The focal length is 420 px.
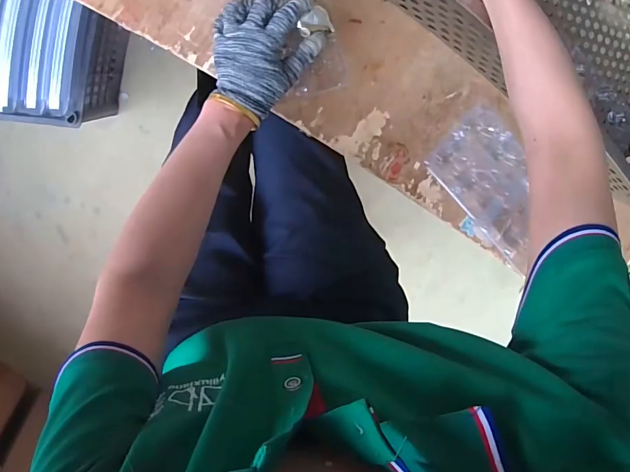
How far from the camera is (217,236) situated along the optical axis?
0.489m

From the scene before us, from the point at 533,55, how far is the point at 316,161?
29.2cm

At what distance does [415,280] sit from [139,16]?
103.0cm

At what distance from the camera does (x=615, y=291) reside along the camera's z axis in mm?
212

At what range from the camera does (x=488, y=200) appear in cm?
53.0

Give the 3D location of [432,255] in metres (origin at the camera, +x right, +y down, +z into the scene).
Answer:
(0.335, 0.056, 1.169)

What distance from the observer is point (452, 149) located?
52.3 centimetres

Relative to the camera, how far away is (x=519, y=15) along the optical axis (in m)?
0.284

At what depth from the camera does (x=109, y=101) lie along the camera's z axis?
861mm

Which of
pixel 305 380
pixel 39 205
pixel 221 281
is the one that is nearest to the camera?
pixel 305 380

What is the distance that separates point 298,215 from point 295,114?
12.4cm

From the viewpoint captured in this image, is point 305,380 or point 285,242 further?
point 285,242

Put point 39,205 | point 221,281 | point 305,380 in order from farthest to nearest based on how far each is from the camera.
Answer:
point 39,205, point 221,281, point 305,380

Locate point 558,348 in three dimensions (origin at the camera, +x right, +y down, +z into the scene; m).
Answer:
(0.146, 0.069, 0.217)

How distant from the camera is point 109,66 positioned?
2.666 feet

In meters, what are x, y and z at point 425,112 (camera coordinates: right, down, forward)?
(0.141, -0.158, 0.508)

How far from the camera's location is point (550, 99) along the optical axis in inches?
10.78

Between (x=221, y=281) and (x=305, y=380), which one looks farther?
(x=221, y=281)

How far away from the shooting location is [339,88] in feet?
1.597

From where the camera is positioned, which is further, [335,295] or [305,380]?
[335,295]

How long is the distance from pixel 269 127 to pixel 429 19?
0.239 meters

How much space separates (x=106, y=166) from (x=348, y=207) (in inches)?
28.55

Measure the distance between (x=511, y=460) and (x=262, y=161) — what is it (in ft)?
1.458
